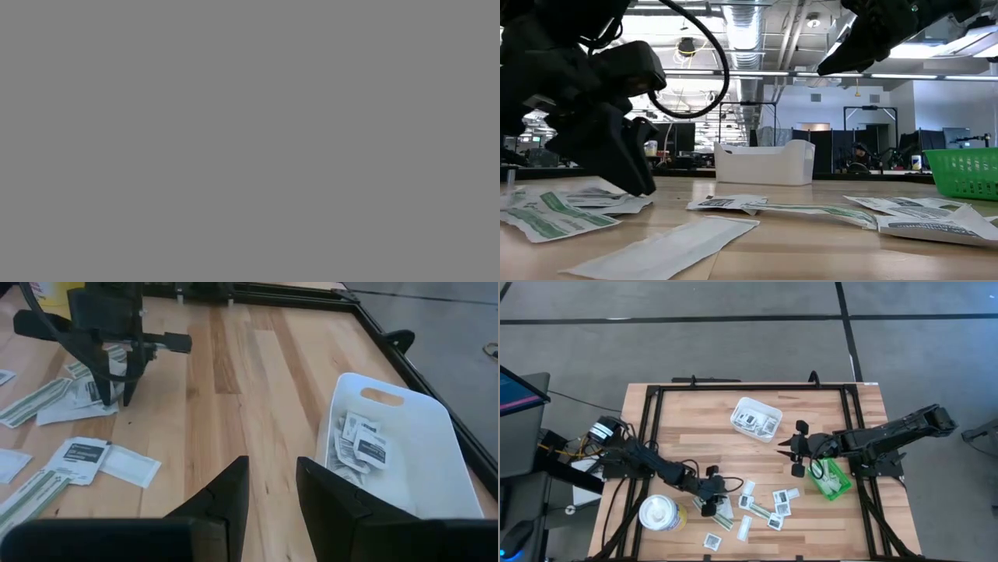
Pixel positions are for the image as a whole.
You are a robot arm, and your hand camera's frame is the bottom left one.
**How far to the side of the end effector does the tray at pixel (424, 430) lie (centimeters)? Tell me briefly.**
Estimate: 21.5 cm to the right.

